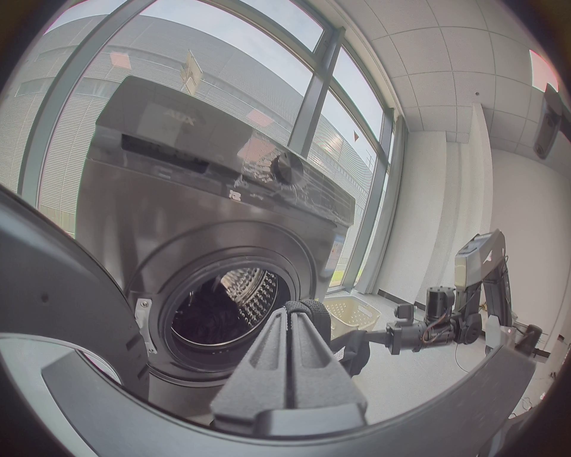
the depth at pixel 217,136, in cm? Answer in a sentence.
Along the camera's viewing axis, pixel 217,136 is 18.2 cm out.

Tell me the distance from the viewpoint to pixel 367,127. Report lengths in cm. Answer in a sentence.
Pixel 367,127 is at a depth of 144.4 cm.

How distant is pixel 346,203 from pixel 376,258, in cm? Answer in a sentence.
As the crow flies, pixel 376,258 to pixel 346,203 is 188.4 cm.

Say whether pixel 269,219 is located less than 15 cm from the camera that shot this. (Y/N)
N

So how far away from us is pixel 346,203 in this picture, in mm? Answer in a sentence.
The distance from the camera to pixel 346,203 is 422 mm.

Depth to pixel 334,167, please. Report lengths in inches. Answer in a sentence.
From the lens, pixel 334,167 is about 52.6 in away.

